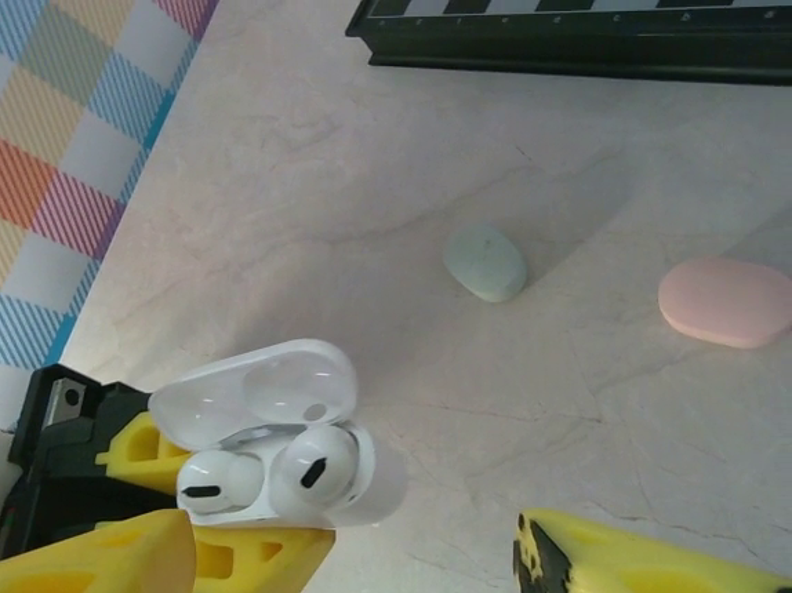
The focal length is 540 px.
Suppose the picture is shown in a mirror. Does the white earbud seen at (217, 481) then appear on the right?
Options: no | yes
yes
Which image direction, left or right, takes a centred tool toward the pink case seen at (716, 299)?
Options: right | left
right
